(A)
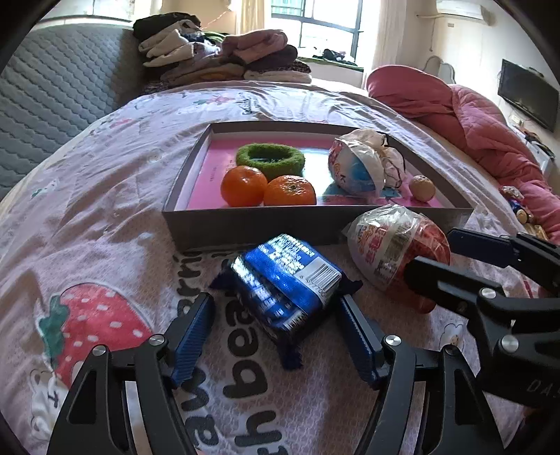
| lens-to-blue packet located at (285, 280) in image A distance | 105 mm |
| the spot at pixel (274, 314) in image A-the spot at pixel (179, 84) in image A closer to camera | The spot at pixel (274, 314) in image A |
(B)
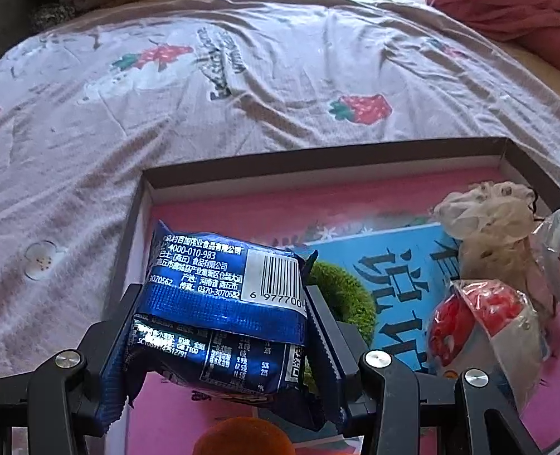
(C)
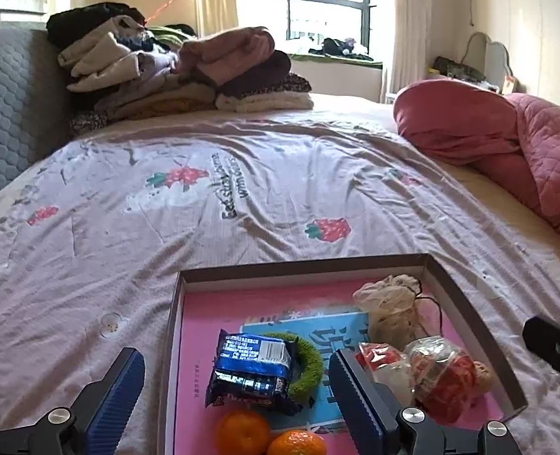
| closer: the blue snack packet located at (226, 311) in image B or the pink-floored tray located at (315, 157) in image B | The blue snack packet |
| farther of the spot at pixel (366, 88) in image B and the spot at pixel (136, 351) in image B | The spot at pixel (366, 88) in image B |
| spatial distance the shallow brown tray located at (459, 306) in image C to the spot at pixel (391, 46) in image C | 2934 mm |
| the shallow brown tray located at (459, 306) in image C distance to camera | 296 mm |
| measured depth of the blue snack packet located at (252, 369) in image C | 197 mm |
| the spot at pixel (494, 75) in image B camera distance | 405 mm |
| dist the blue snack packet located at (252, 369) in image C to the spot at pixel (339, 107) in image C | 1244 mm |
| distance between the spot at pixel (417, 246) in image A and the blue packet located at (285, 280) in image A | 74 mm |
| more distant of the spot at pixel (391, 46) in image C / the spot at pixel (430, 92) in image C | The spot at pixel (391, 46) in image C |
